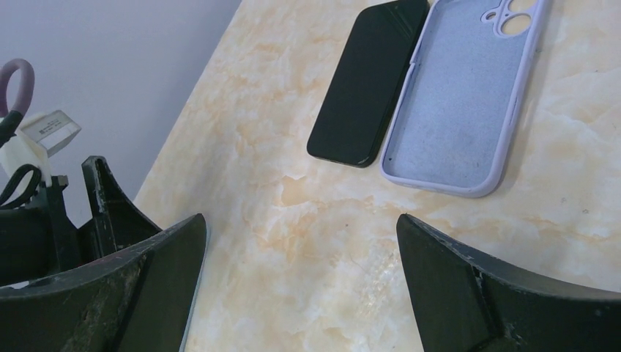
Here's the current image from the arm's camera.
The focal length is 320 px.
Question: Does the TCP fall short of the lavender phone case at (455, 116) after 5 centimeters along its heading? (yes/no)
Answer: yes

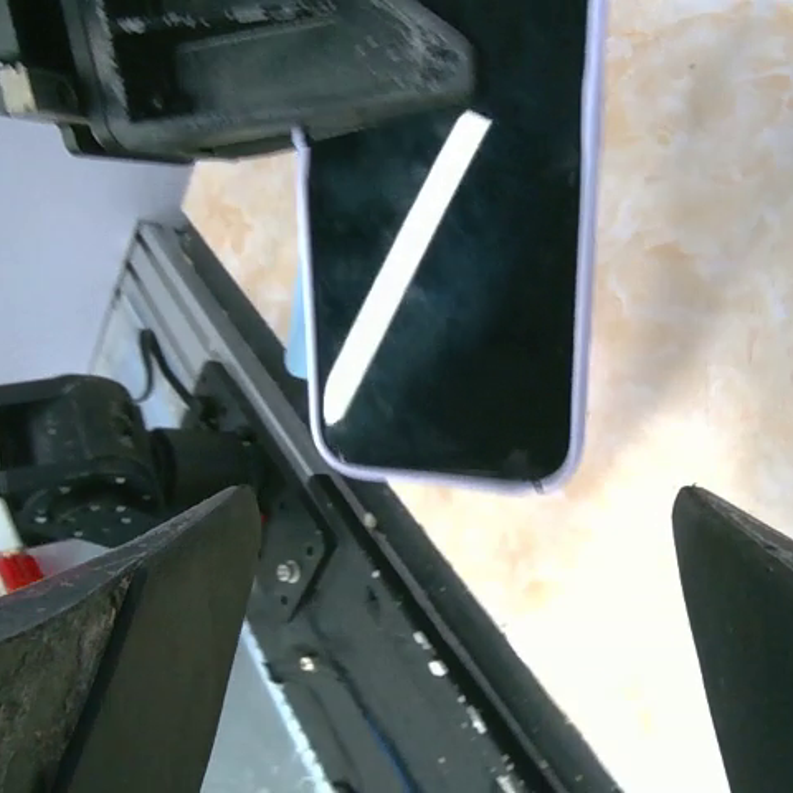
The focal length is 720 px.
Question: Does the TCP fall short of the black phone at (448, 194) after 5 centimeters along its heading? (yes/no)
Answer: yes

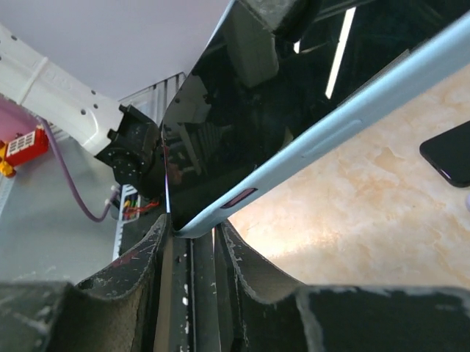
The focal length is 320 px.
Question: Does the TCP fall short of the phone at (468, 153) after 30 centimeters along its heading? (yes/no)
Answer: no

